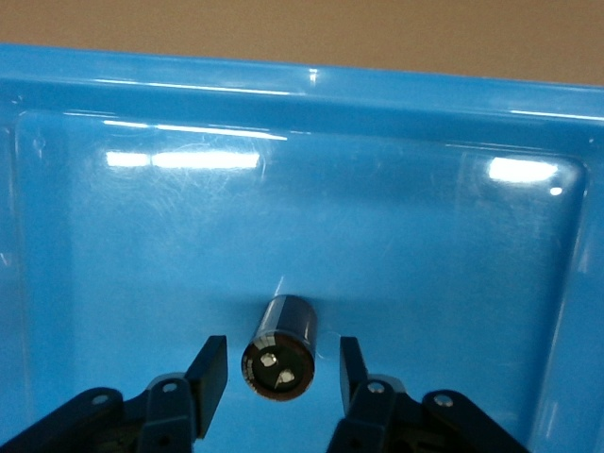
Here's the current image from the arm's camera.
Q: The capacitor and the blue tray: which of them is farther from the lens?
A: the blue tray
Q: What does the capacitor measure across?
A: approximately 0.026 m
